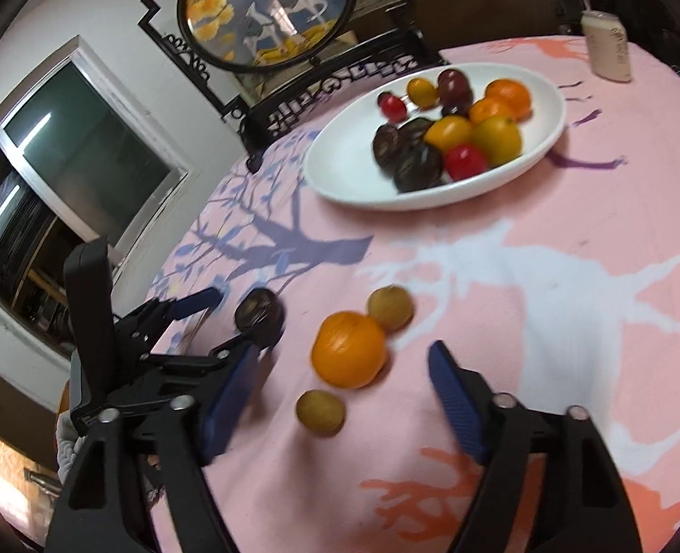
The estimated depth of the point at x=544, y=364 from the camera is 10 cm.
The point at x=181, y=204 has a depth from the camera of 116 cm.
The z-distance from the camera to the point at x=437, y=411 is 11 cm.
